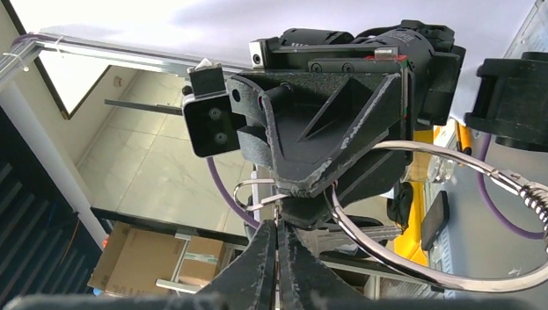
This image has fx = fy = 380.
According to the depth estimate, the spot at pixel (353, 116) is 17.2 centimetres from the camera.
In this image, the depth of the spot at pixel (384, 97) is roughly 15.6 centimetres.
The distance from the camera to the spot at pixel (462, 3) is 60.1 centimetres.
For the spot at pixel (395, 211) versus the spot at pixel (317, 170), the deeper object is the spot at pixel (395, 211).
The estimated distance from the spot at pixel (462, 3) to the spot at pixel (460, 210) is 35.9 centimetres.
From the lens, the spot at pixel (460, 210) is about 69.4 centimetres away.
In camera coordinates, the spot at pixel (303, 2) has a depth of 65.5 centimetres.
